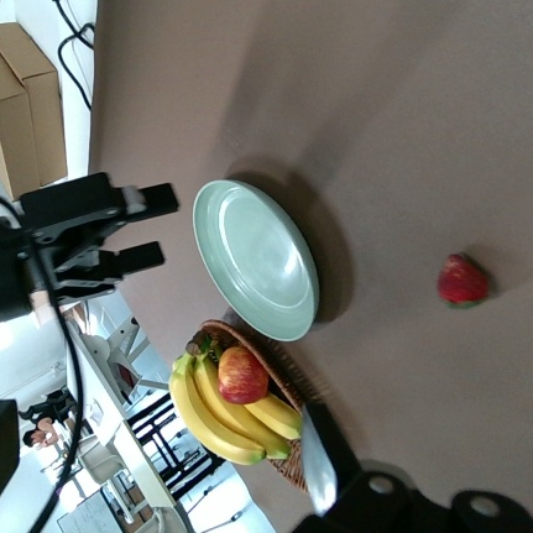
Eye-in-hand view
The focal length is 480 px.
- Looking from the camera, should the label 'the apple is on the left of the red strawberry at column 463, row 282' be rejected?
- no
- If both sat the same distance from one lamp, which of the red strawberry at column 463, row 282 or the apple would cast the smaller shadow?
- the red strawberry
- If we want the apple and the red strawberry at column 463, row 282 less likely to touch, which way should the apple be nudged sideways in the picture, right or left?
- left
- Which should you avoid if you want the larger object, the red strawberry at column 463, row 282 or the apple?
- the red strawberry
